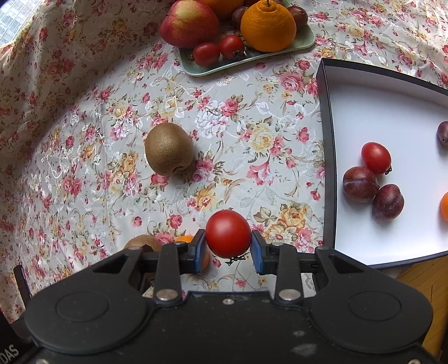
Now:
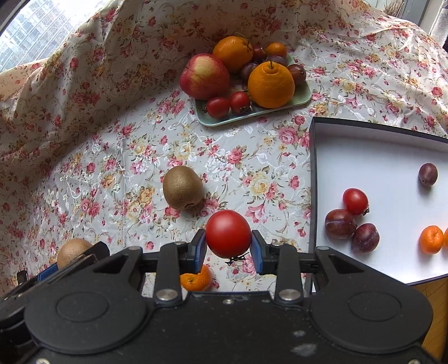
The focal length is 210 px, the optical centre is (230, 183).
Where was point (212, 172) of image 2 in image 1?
[203, 127]
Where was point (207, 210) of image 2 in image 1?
[200, 173]
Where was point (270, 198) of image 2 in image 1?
[276, 154]
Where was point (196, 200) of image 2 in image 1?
[186, 162]
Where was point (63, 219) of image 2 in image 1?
[47, 203]
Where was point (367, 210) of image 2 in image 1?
[390, 169]
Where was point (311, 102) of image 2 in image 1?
[315, 46]
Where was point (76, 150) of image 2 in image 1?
[54, 126]
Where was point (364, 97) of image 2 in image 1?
[374, 44]
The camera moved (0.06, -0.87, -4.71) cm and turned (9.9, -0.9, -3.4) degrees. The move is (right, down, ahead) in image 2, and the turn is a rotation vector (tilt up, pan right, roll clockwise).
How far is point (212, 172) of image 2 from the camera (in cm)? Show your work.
Same point in image 1: (203, 127)
Lens distortion: small
With the camera's turn undone = (203, 127) rotated by (-9.9, 0.9, 3.4) degrees = (209, 163)
Parallax in y = 163 - 172 = -9 px, too small to triangulate
Depth by eye ≈ 28.7 cm
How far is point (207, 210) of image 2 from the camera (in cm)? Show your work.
Same point in image 1: (200, 173)
Lens distortion: small
With the camera's turn undone = (200, 173) rotated by (-9.9, 0.9, 3.4) degrees = (203, 208)
Parallax in x = 203 - 207 = -4 px, too small to triangulate
Depth by eye ≈ 27.3 cm
